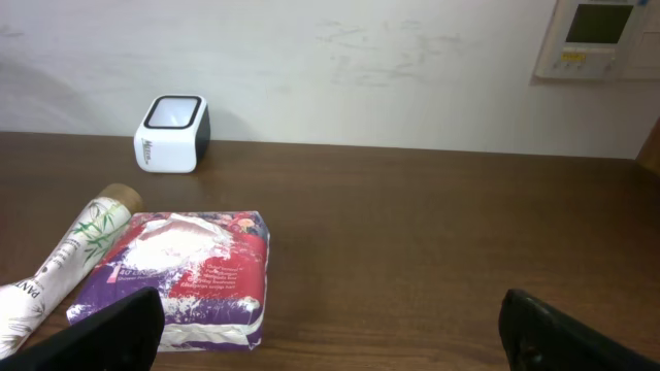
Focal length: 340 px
In this shot, the vertical image direction of the white leaf-printed tube at (35, 294) with respect to the cork-capped tube at (120, 192) is down.
Best lateral move for the gripper to line up with the cork-capped tube at (120, 192): left.
For horizontal centring in the image, the white leaf-printed tube at (35, 294) has to move to the right.
